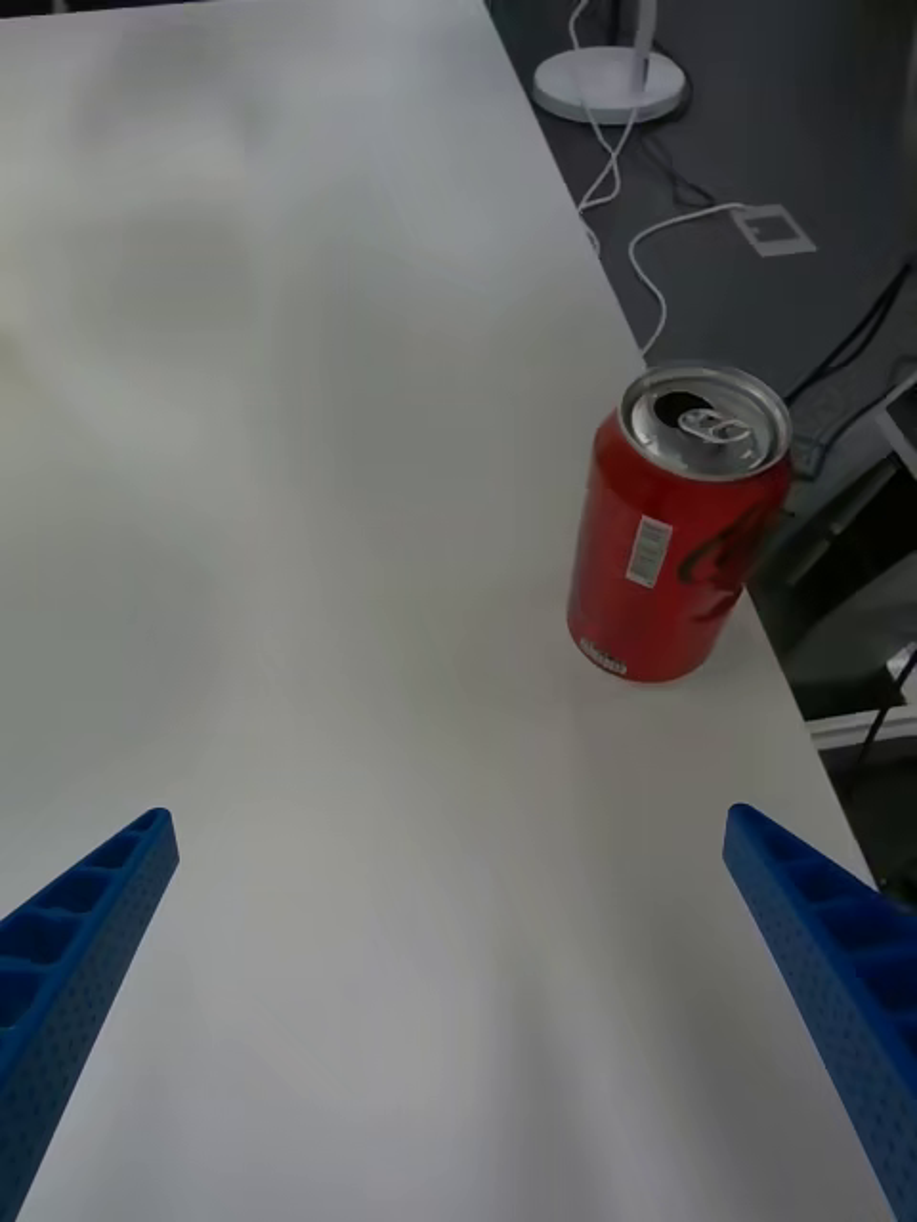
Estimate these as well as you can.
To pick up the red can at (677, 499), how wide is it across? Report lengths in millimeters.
60
